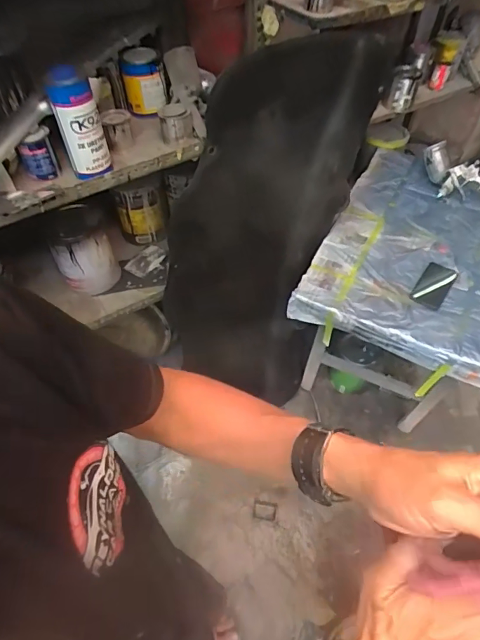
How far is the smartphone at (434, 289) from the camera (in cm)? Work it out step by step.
Edges: (445, 267), (422, 306)
Real size across the view ≈ 12.9 cm
Apparent size = √((445 − 422)² + (306 − 267)²) = 45 px
Focal length ≈ 440 px
Depth = focal length × real size / apparent size = 440 × 12.9 / 45 = 126.1 cm
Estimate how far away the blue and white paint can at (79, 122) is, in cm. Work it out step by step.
Edges: (60, 65), (97, 176)
Real size across the view ≈ 23.6 cm
Apparent size = √((97 − 60)² + (176 − 65)²) = 117 px
Depth = focal length × real size / apparent size = 440 × 23.6 / 117 = 88.8 cm
